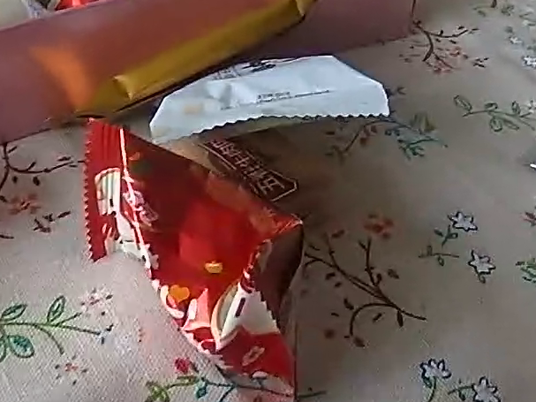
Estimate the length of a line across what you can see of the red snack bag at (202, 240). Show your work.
True size ~ 3.3 cm
Endpoints: (163, 307), (237, 182)
Size in the image = sqrt((237 - 163)**2 + (307 - 182)**2) = 145 px
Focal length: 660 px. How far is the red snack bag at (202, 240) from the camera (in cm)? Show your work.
Distance from the camera = focal length * true size / size in the image = 660 * 3.3 / 145 = 15.0 cm
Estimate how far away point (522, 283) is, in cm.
18.3
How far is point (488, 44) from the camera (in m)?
0.271
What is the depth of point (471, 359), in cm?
16.7
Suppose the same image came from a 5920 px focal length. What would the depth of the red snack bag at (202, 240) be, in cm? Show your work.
Distance from the camera = focal length * true size / size in the image = 5920 * 3.3 / 145 = 134.7 cm
